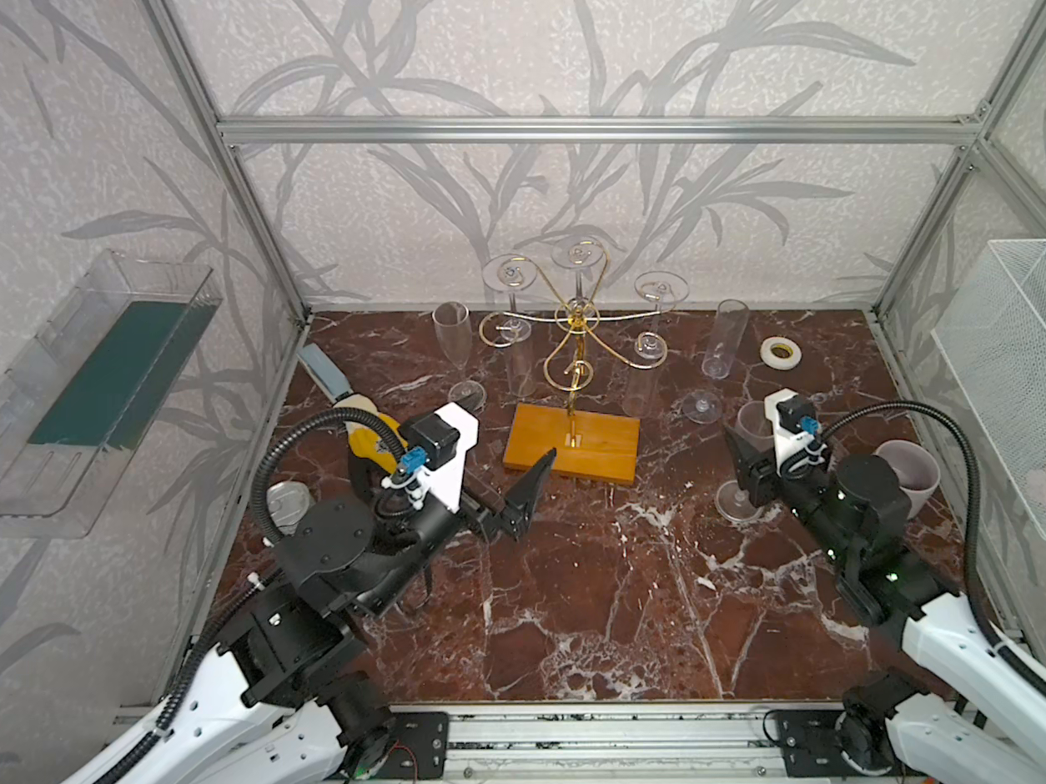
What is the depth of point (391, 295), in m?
1.26
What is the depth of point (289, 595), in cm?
48.9
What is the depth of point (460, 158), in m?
1.03
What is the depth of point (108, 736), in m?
0.76
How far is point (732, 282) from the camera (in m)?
1.25
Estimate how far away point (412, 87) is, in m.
0.94
